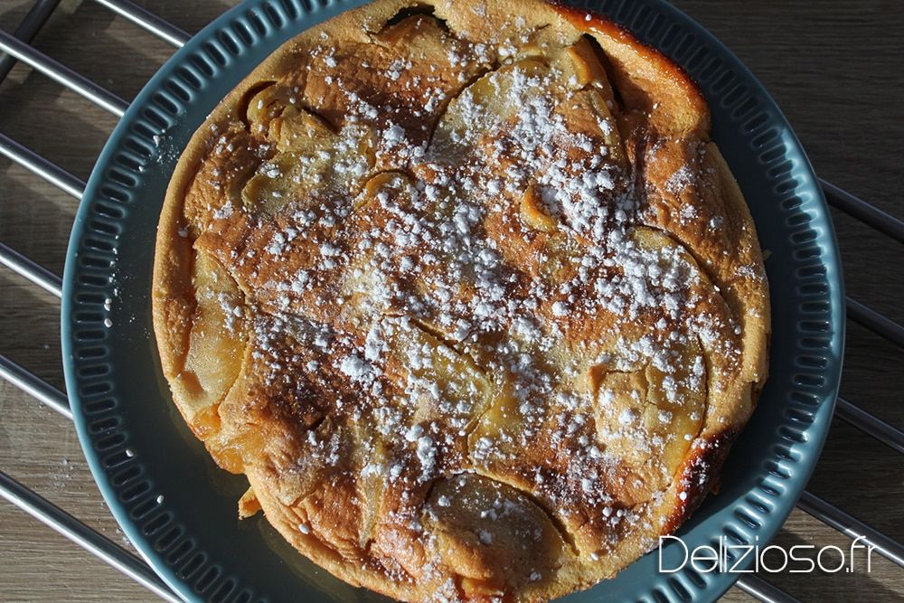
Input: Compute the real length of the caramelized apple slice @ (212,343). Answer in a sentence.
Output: Along its longest axis, the caramelized apple slice @ (212,343) measures 0.060 m.
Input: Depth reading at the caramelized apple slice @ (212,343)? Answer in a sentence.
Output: Along the camera's viewing axis, the caramelized apple slice @ (212,343) is 0.424 m out.
